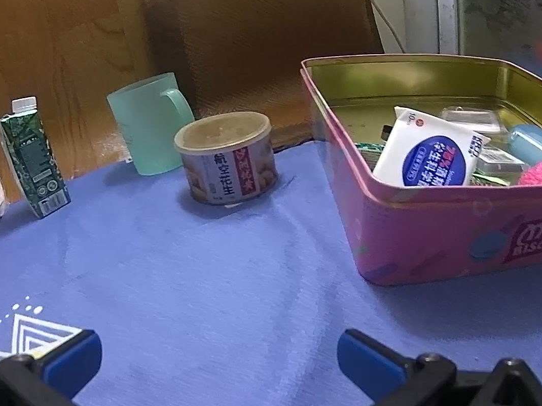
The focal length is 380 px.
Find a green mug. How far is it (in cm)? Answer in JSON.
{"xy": [147, 128], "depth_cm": 36.6}
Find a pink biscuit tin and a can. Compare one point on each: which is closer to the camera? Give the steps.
Pink biscuit tin: at (469, 237), depth ≈ 18.1 cm
Can: at (228, 164), depth ≈ 28.8 cm
Compare the depths: 18.1 < 28.8
Closer: pink biscuit tin
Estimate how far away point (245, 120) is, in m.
0.315
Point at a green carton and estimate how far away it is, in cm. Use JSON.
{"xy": [33, 164], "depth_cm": 35.3}
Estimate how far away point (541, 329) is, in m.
0.157
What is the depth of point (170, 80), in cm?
35.4
